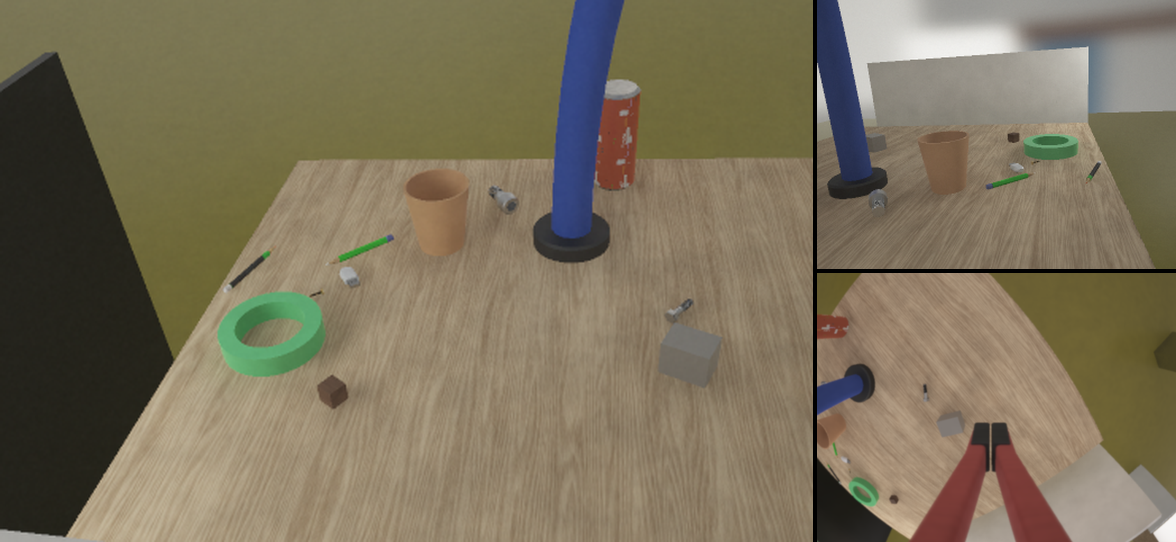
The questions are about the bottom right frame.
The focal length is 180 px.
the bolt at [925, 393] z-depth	34.6 cm
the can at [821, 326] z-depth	20.6 cm
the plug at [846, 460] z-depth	39.8 cm
